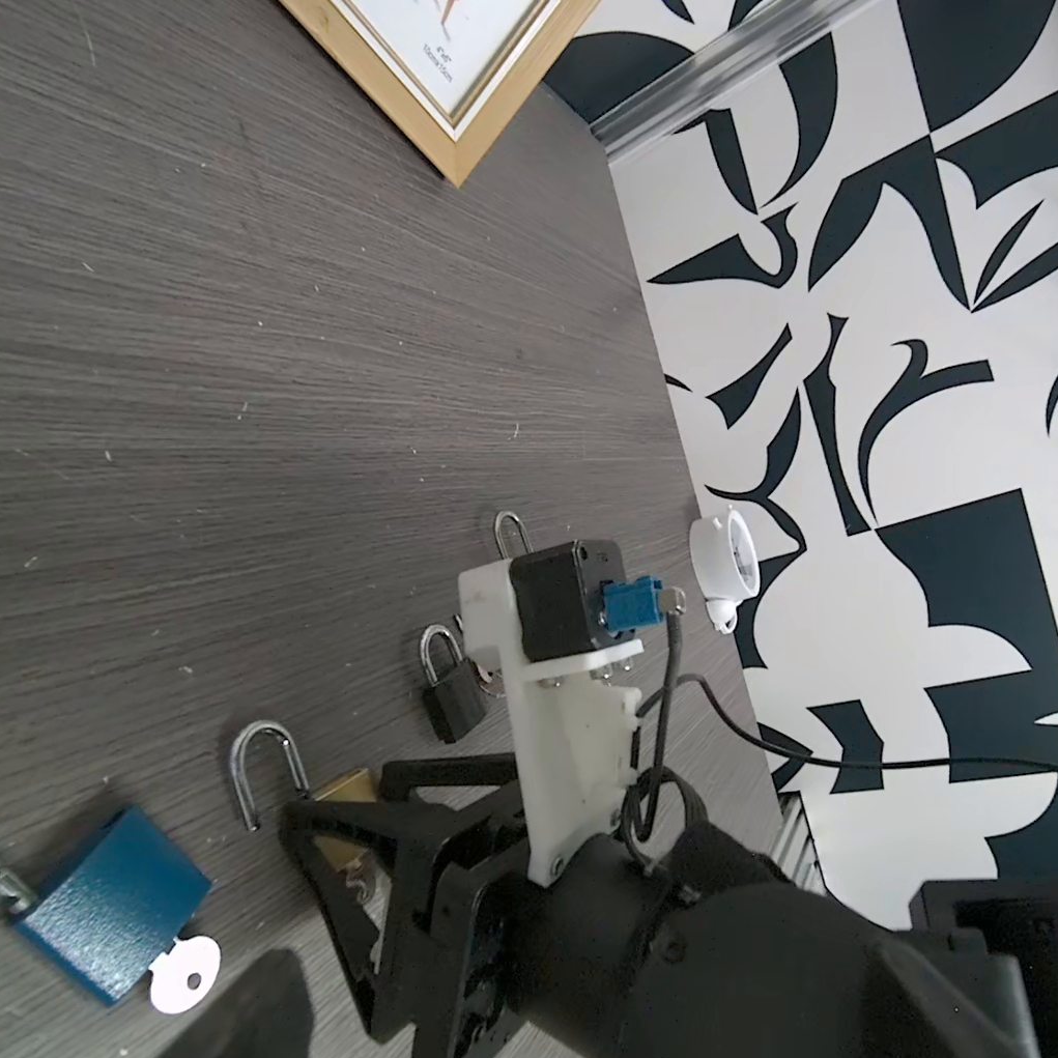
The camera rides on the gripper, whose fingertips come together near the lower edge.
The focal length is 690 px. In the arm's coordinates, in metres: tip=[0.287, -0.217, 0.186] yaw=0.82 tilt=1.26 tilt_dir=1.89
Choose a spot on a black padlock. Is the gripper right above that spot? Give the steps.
Black padlock: at (453, 696)
Going straight down, the gripper lands at: (2, 1012)
Error right in the image ≈ 0.139 m
Error up in the image ≈ 0.123 m
Image right, in the arm's axes = (cos(yaw), sin(yaw)) = (cos(0.82), sin(0.82)) = (0.682, 0.731)
Image up, in the arm's axes = (-sin(yaw), cos(yaw)) = (-0.731, 0.682)
Move = error right × image right + error up × image up = 0.139 × (0.682, 0.731) + 0.123 × (-0.731, 0.682) = (0.005, 0.185) m
New position = tip + move = (0.287, -0.217) + (0.005, 0.185) = (0.292, -0.032) m
Distance to move = √(0.005² + 0.185²) = 0.185 m
Lined up (within 0.02 m)? 0.185 ≥ 0.02, so no
